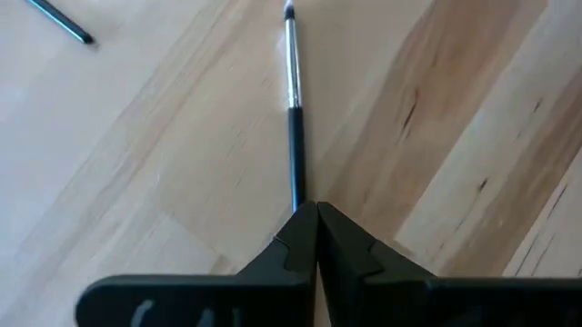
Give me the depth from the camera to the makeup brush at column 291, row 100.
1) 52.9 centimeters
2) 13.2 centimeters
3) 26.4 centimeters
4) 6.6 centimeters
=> 2) 13.2 centimeters
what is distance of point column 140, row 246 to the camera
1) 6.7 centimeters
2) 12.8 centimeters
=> 2) 12.8 centimeters
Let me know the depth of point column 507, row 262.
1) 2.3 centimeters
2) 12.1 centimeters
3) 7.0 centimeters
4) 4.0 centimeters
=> 2) 12.1 centimeters
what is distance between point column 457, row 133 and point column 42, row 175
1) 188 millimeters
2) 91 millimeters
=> 1) 188 millimeters
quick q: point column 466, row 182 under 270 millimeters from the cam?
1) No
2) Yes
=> 2) Yes
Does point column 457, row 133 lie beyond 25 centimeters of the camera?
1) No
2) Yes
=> 1) No
